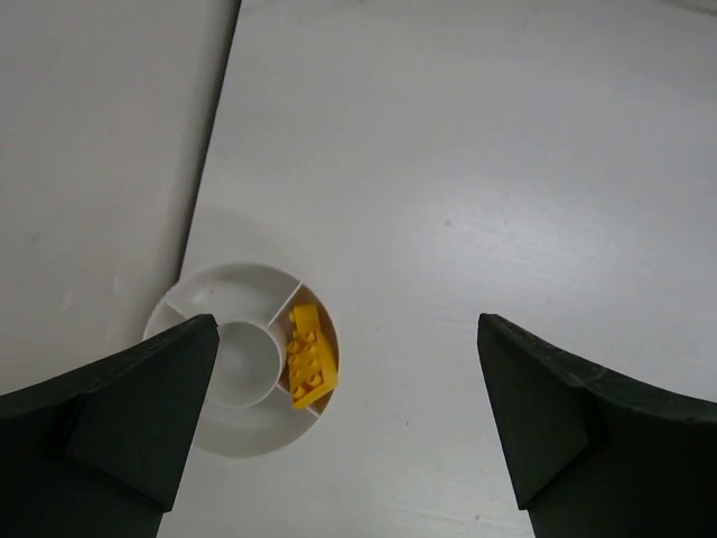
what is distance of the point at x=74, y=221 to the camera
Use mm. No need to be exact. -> 407 mm
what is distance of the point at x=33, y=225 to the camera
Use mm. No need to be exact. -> 403 mm
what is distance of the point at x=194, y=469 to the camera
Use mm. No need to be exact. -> 408 mm
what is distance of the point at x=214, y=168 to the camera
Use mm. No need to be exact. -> 424 mm
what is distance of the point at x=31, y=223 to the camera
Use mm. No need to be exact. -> 403 mm
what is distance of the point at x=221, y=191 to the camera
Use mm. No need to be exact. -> 424 mm
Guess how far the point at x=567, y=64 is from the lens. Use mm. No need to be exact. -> 467 mm
